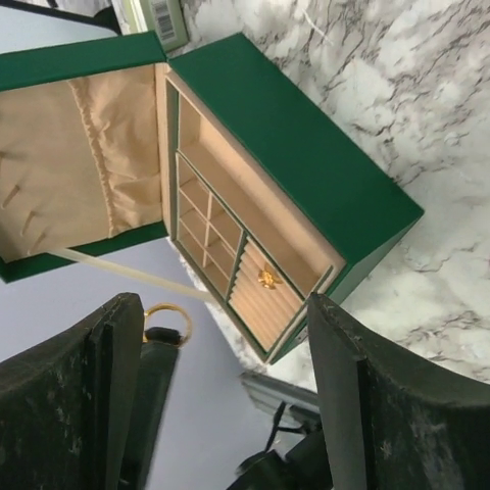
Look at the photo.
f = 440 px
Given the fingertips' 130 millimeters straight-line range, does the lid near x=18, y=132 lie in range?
no
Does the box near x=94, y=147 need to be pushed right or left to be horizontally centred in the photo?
right
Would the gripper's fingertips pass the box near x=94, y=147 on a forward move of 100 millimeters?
no
